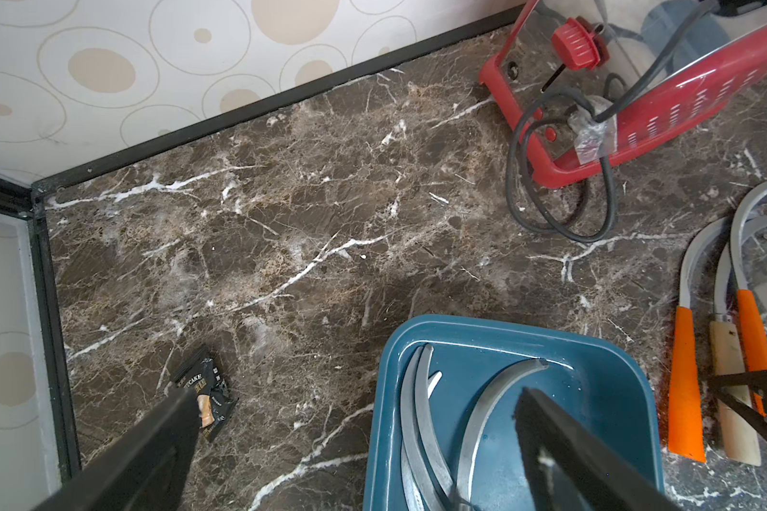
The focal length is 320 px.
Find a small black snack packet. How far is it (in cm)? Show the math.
Location: (197, 376)
Edges: (187, 360), (224, 425)
Size in pixels = √((224 − 187)² + (425 − 360)²) = 75 px
Actual size ≈ 7.6 cm
Depth = focal length × actual size / size in pixels = 320 × 7.6 / 75 = 32.4 cm
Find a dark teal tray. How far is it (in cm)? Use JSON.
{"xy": [594, 380], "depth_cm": 33.5}
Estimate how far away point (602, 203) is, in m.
0.403
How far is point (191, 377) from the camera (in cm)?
34.1
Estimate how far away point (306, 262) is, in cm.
39.0
